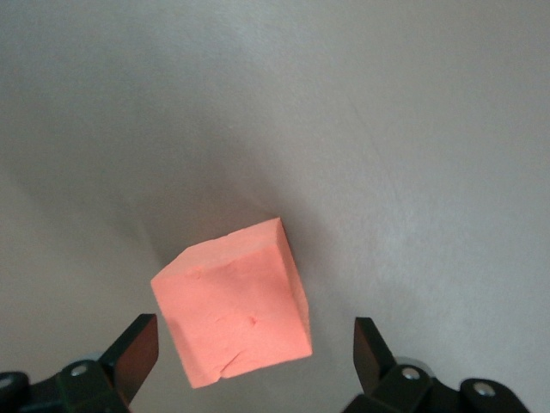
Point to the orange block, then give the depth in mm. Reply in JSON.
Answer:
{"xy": [233, 311], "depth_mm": 152}

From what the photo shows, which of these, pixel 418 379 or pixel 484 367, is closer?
pixel 418 379

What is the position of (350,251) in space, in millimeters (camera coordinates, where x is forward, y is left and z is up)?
(206, -45, -26)

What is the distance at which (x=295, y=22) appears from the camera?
0.188 meters

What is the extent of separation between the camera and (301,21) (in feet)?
0.616

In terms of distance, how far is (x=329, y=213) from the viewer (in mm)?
203

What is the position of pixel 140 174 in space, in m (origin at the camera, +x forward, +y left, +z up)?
(0.204, 0.084, 0.022)

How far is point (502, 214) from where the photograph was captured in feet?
0.652

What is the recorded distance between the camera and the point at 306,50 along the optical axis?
7.48 inches

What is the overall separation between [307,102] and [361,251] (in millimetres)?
95

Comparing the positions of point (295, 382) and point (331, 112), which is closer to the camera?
point (331, 112)

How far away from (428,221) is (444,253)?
2.3 centimetres

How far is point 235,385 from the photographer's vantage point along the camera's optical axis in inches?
8.74

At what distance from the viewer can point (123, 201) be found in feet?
0.679

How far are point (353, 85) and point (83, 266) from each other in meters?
0.202

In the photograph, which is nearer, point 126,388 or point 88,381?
point 88,381

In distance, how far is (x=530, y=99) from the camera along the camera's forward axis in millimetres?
188

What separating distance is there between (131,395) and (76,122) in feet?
0.526
